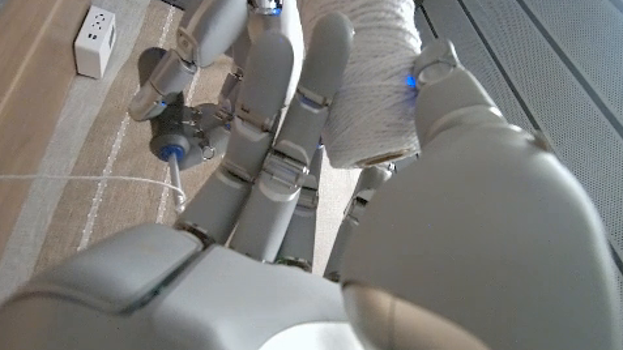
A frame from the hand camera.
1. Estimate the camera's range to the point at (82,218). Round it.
51 cm.
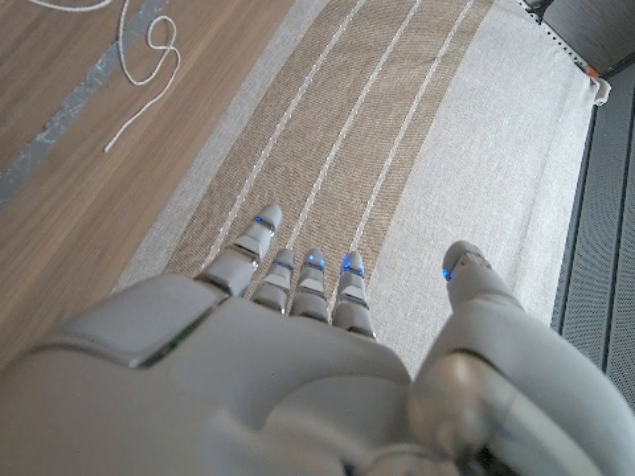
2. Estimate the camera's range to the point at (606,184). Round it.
117 cm.
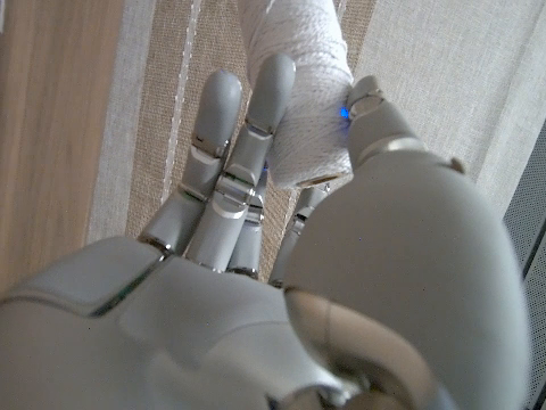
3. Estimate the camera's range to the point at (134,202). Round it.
39 cm.
